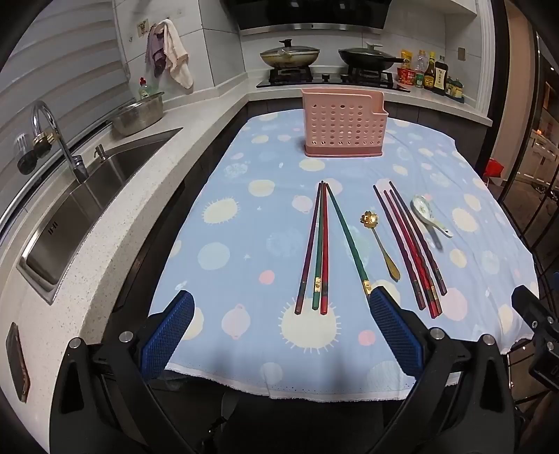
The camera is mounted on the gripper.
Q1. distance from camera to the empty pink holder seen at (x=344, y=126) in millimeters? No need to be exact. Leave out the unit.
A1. 395

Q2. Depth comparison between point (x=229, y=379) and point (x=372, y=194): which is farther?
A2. point (x=372, y=194)

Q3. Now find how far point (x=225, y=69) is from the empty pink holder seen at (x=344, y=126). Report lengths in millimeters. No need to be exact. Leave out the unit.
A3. 859

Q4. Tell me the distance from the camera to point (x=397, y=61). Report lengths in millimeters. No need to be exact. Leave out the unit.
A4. 625

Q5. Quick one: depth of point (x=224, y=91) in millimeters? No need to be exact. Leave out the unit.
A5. 854

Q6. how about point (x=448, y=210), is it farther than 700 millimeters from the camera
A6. No.

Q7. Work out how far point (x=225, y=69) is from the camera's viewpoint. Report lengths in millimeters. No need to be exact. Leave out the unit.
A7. 857

